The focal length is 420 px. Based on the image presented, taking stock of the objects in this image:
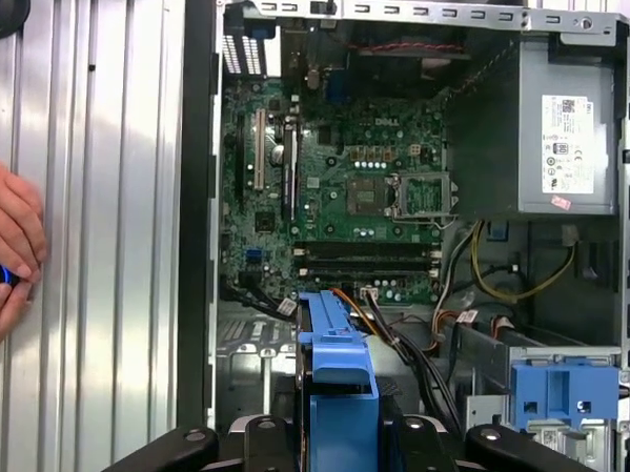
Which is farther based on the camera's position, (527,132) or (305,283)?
(305,283)

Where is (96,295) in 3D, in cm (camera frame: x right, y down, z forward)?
(-24.6, 6.8, 46.1)

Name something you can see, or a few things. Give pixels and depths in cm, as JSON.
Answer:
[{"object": "slatted table", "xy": [108, 188], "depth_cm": 46.5}]

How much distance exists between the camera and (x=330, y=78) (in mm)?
438

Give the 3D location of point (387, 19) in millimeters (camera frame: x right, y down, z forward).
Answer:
(54, -161, 309)

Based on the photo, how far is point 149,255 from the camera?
1.526 ft

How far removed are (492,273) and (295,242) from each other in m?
0.232

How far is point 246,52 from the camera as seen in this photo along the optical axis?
0.393m

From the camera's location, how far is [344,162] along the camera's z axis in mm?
466

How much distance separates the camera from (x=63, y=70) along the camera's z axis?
0.464 metres

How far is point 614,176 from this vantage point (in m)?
0.334

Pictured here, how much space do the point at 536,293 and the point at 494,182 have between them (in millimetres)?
162

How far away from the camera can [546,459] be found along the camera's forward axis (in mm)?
101

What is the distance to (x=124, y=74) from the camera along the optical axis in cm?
46.8

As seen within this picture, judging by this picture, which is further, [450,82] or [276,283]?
[276,283]

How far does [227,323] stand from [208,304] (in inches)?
5.32

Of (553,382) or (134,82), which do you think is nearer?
(553,382)

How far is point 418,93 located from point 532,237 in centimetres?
21.9
